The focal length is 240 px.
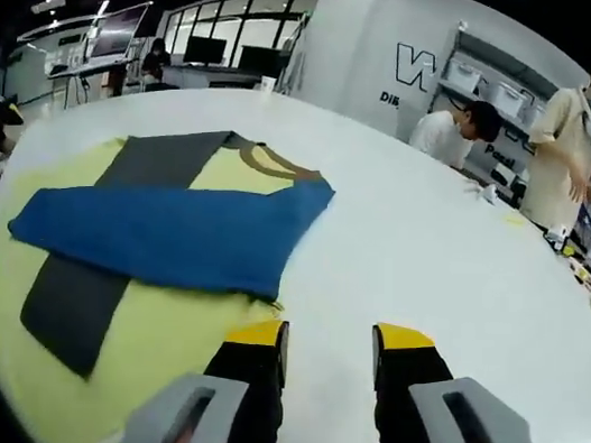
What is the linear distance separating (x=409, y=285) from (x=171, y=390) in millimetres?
188

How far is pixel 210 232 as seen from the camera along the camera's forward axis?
168mm

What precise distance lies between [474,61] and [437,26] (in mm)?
493

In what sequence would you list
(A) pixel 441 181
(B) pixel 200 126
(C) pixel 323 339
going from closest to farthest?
(C) pixel 323 339, (B) pixel 200 126, (A) pixel 441 181

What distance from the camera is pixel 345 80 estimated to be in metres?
2.106

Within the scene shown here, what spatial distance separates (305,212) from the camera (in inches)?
8.53

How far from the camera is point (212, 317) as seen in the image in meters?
0.116

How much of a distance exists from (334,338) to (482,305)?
0.559ft

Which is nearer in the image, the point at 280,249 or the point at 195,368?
the point at 195,368

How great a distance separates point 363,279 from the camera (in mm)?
175

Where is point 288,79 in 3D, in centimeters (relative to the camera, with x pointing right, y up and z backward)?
(-11.9, 165.2, -241.3)

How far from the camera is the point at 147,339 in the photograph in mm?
94

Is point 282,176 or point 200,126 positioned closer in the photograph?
point 282,176

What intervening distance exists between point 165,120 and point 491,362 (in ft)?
1.862

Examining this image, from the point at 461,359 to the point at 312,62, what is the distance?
2793 millimetres

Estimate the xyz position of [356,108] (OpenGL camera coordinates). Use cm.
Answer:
(59.9, 116.6, -218.3)

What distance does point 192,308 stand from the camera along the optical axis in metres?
0.117

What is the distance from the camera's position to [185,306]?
0.117 metres

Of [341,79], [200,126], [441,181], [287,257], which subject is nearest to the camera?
[287,257]

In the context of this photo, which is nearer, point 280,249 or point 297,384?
point 297,384

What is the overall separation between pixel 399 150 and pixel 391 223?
511 millimetres

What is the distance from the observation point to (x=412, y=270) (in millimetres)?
197

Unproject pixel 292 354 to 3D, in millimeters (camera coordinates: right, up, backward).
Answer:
(-4, -72, -114)
